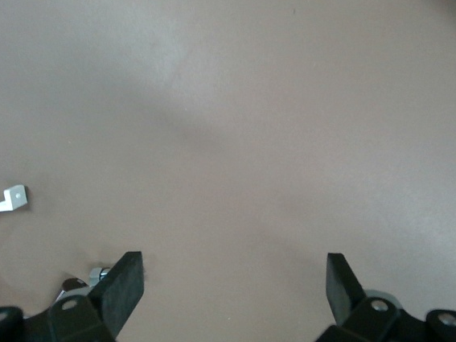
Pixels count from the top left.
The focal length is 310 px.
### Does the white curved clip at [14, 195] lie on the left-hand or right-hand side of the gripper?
left

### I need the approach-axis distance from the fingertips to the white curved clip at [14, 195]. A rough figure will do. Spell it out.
twenty-two centimetres

